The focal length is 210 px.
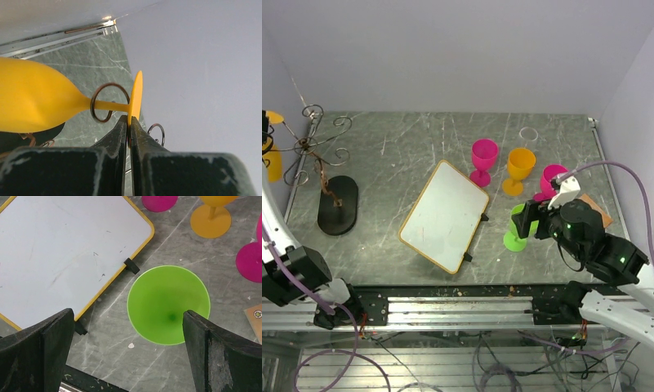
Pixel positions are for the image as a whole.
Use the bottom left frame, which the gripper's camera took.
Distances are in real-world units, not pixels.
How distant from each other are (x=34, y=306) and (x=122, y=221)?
0.21 m

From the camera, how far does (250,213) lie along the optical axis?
0.38 metres

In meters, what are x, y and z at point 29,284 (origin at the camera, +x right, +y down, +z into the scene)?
(-0.171, -0.015, 0.356)

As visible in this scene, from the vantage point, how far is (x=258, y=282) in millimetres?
348

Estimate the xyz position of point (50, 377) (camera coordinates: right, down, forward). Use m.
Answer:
(-0.040, 0.041, 0.106)

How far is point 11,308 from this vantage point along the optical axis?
1.169 feet

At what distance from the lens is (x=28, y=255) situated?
0.35 metres

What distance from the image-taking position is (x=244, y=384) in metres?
0.07

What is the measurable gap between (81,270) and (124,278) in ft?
0.27

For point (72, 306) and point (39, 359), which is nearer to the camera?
point (39, 359)

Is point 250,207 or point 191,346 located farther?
point 250,207

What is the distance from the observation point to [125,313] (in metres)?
0.39

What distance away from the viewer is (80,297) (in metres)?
0.38

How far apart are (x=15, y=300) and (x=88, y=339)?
5.57 inches

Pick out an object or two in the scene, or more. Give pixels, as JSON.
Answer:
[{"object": "green glass", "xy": [168, 305]}]

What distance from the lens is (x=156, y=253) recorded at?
0.40m

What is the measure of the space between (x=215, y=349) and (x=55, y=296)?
324 mm
